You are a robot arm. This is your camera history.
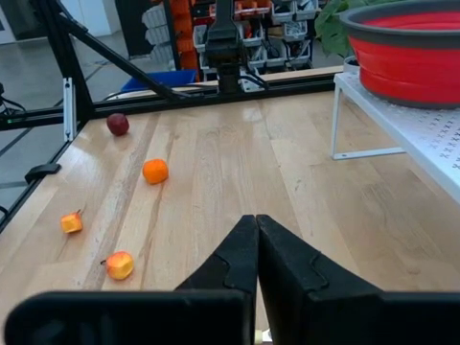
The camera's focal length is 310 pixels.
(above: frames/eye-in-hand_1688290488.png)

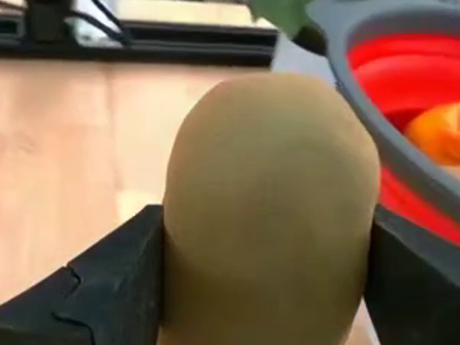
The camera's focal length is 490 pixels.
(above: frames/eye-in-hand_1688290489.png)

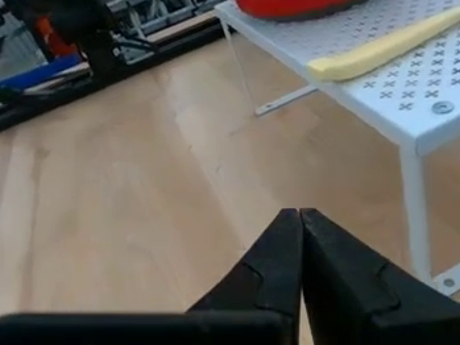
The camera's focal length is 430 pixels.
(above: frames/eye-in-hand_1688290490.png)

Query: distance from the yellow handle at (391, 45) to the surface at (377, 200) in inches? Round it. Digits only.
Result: 6
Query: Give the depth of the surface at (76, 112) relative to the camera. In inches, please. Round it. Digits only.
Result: 27
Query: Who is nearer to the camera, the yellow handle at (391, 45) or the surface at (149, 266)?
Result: yellow handle at (391, 45)
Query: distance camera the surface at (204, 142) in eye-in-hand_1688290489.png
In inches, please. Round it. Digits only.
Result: 4
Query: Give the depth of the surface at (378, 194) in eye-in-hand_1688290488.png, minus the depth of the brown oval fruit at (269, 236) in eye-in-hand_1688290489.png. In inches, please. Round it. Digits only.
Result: 13
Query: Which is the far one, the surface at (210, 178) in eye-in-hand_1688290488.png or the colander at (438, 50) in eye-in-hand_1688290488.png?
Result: surface at (210, 178) in eye-in-hand_1688290488.png
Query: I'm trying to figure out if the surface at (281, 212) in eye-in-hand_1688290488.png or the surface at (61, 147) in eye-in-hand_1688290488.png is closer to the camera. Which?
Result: surface at (281, 212) in eye-in-hand_1688290488.png
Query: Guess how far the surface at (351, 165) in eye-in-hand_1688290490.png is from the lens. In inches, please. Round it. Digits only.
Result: 15
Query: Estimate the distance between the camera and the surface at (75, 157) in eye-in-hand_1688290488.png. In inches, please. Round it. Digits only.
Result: 24
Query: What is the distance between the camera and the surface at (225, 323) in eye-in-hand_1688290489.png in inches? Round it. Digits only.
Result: 4
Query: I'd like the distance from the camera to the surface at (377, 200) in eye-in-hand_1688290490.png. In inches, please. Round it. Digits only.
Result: 14
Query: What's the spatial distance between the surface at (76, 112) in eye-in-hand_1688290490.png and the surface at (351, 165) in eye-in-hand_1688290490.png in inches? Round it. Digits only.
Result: 19
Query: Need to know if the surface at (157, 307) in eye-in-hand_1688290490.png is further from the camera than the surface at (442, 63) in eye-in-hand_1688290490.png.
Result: Yes
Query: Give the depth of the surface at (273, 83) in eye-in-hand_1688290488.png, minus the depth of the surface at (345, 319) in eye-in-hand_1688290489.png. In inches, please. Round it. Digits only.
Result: 27
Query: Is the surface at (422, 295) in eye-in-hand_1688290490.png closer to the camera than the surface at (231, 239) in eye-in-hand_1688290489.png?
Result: Yes
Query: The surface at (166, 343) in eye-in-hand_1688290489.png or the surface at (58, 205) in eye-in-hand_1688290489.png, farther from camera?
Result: surface at (58, 205) in eye-in-hand_1688290489.png
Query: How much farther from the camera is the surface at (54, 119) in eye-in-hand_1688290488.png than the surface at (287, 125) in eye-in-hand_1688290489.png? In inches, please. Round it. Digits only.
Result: 26
